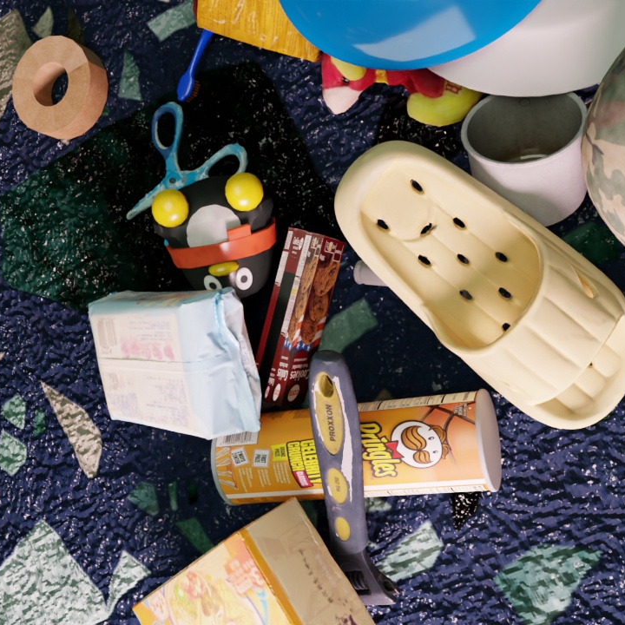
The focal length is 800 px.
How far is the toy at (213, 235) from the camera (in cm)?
66.7
